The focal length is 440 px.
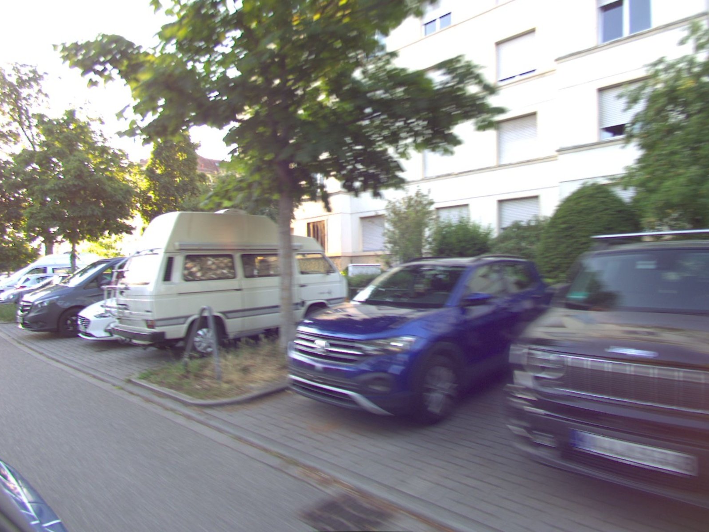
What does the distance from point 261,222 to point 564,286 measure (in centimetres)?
603

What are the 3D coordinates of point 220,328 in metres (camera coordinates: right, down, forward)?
(-2.37, 1.07, 7.91)

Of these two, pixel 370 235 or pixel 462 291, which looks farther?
pixel 370 235

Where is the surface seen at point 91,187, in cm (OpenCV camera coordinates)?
(-861, -250, 1472)

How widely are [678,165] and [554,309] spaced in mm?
7834

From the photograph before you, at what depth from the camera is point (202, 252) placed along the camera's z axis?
7.64 meters

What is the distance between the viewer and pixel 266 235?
8.62m

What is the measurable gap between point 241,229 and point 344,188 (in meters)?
2.17

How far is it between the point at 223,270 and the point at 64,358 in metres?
3.26

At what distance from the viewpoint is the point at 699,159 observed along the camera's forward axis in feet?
29.4

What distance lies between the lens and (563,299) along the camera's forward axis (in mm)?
4045

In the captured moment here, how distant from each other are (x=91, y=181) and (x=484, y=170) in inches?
550

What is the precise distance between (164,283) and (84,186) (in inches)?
390

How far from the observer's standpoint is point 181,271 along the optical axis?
7.28 meters

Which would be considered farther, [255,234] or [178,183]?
[178,183]

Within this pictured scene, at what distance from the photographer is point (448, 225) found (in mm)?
14387

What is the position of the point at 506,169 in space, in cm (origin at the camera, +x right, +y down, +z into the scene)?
(579, -356, 1662)

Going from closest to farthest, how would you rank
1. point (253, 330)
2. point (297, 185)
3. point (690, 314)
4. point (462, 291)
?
point (690, 314), point (462, 291), point (297, 185), point (253, 330)

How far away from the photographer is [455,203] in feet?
59.7

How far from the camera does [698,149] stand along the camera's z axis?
8957mm

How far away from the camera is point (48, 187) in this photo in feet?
46.1

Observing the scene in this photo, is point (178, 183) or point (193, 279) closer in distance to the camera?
point (193, 279)

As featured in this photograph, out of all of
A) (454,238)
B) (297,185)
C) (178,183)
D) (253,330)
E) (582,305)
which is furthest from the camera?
(178,183)
